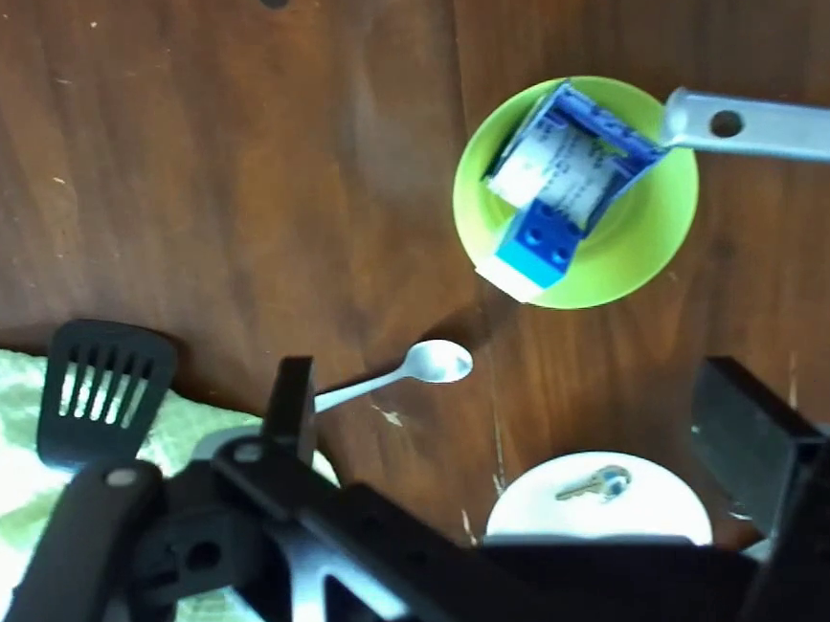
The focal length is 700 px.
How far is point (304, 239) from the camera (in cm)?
43.1
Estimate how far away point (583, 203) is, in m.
0.352
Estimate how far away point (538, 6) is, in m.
0.371
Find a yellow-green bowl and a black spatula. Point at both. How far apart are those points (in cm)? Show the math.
Yellow-green bowl: at (631, 246), depth ~ 38.5 cm
Black spatula: at (112, 361), depth ~ 46.5 cm
Gap in the image plane ~ 32.2 cm
Depth gap = 46.5 - 38.5 = 8.0 cm
Straight-line distance = sqrt(gap in the image plane**2 + depth gap**2) = sqrt(32.2**2 + 8.0**2) = 33.2 cm
